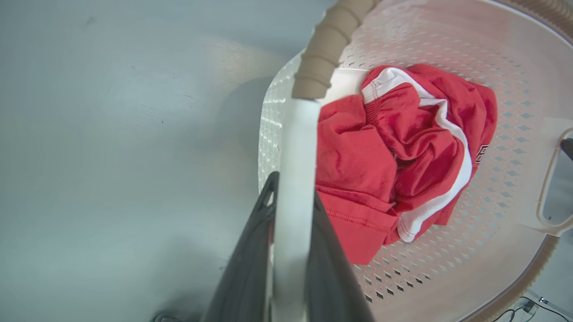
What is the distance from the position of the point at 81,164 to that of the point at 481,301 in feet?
1.224

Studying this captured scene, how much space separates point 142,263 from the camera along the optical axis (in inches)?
8.16

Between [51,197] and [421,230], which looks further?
[421,230]

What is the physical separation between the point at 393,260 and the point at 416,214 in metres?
0.062

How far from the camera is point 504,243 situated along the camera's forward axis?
0.223 meters

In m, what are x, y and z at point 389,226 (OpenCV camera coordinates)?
(0.095, 0.052, 0.203)

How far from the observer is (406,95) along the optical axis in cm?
18.5

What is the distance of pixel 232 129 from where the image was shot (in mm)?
212

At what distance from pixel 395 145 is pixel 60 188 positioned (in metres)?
0.282

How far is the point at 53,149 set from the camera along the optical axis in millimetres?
165

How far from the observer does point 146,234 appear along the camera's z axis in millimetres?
203

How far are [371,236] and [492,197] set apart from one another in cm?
15.8

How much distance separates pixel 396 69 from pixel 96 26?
248 millimetres

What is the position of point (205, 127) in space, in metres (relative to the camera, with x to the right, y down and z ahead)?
(-0.077, -0.041, 0.205)

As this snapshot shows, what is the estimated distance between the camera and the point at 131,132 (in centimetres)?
18.6

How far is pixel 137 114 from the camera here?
0.185 metres

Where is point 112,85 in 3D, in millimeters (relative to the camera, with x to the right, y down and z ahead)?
(-145, -71, 174)

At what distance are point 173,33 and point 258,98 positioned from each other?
0.090 meters

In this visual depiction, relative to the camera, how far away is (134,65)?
0.178 metres

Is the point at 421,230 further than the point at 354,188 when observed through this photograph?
Yes
